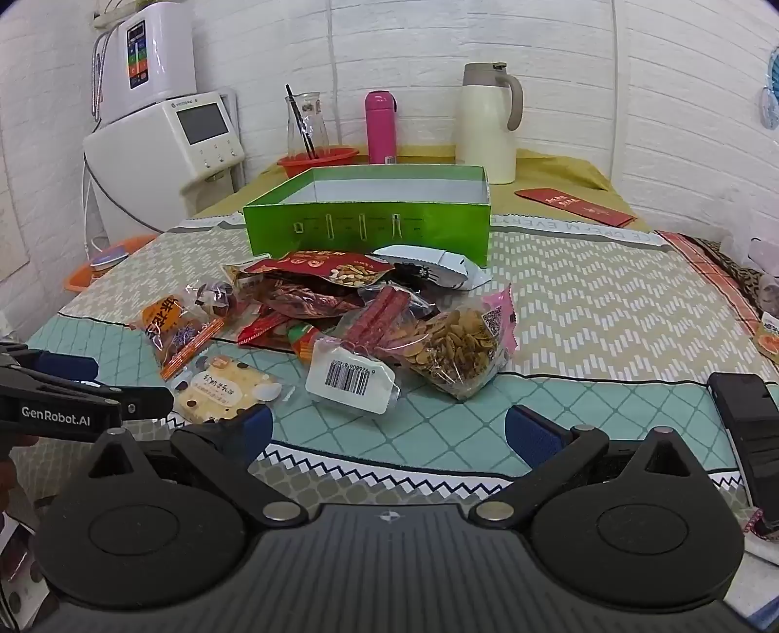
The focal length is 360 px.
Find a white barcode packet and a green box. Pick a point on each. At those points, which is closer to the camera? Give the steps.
White barcode packet: at (342, 377), depth: about 21.1 cm
Green box: at (355, 207), depth: about 36.5 cm
Depths: 21.1 < 36.5
Closer: white barcode packet
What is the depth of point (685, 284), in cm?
32.9
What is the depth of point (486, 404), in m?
0.22
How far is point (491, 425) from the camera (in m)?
0.21
